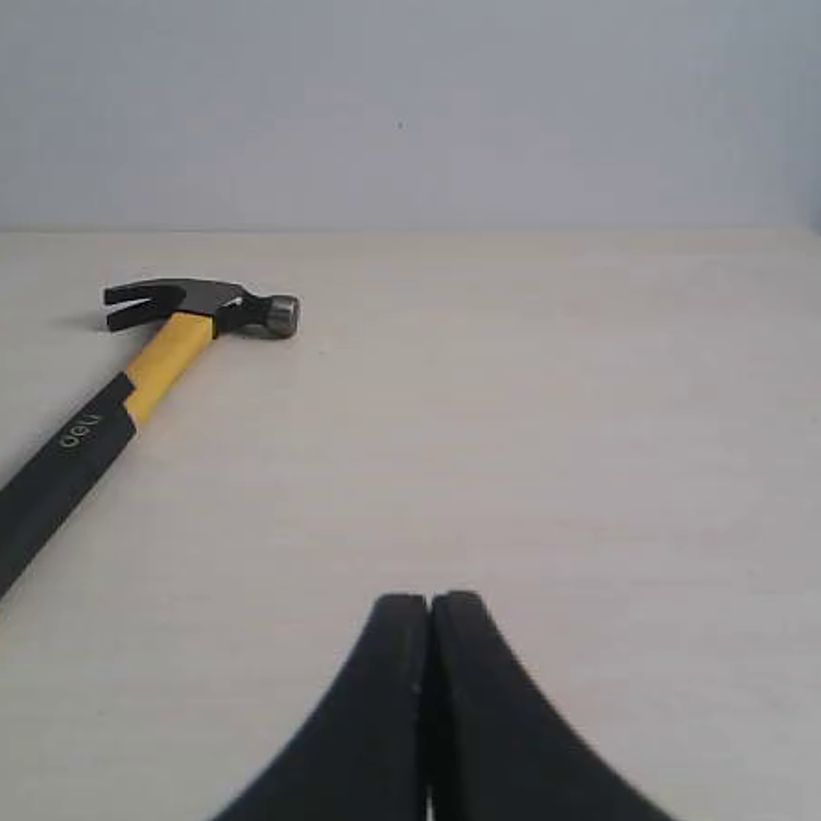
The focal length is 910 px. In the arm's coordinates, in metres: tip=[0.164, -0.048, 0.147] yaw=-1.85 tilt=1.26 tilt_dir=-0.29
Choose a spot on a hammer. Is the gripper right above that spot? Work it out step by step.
Hammer: pixel (74, 464)
Going straight down, the gripper lands: below the image
Error right in the image ≈ -0.138 m
Error up in the image ≈ 0.221 m
Image right, in the arm's axes = (cos(yaw), sin(yaw)) = (cos(-1.85), sin(-1.85)) = (-0.276, -0.961)
Image up, in the arm's axes = (-sin(yaw), cos(yaw)) = (0.961, -0.276)
Move = error right * image right + error up * image up = -0.138 * (-0.276, -0.961) + 0.221 * (0.961, -0.276) = (0.250, 0.072) m
New position = tip + move = (0.164, -0.048) + (0.250, 0.072) = (0.414, 0.024) m
Length of the move = sqrt(0.250^2 + 0.072^2) = 0.260 m
Lined up (within 0.02 m)? 0.260 >= 0.02, so no
